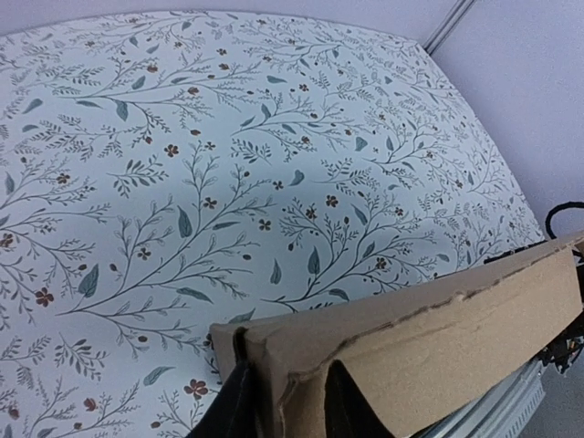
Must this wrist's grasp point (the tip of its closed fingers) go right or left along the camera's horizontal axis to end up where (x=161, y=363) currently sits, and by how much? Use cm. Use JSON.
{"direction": "left", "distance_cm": 11.1}

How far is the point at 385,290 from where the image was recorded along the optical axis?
0.345 metres

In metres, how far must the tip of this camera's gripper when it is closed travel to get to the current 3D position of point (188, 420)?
0.198

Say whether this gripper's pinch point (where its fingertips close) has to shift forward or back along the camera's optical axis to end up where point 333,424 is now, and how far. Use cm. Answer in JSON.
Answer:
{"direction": "back", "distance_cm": 1.7}

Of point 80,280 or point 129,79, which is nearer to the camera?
point 80,280

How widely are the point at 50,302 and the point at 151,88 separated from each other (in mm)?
287

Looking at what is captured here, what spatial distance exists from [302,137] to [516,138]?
0.601m

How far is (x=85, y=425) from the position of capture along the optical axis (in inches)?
7.23

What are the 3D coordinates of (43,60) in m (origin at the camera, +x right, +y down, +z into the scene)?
(-0.362, -0.227, 0.320)

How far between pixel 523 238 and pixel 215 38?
691 millimetres

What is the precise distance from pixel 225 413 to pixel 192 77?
1.390 ft

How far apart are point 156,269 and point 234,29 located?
431 millimetres

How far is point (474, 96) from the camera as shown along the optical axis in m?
0.705

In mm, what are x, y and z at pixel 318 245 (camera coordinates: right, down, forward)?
(32, 35, 341)

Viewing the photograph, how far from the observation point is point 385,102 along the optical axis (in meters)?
0.520

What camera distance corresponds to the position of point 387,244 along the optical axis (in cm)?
37.6

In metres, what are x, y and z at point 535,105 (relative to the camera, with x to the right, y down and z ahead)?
(0.592, -0.263, 0.556)

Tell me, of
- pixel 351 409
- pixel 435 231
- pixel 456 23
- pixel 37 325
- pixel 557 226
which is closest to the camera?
pixel 351 409

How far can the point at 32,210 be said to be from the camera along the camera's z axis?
0.802 ft

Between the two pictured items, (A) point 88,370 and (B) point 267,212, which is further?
(B) point 267,212

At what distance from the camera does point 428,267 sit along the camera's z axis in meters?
0.384

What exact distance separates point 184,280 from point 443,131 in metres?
0.541

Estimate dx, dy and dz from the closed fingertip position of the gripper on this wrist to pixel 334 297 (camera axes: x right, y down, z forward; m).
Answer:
(0.048, 0.035, 0.227)

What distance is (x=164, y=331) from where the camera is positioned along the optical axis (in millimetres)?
249

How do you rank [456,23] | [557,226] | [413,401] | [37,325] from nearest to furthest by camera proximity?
[413,401] → [37,325] → [557,226] → [456,23]

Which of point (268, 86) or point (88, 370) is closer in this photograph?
point (88, 370)

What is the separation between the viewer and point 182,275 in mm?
277
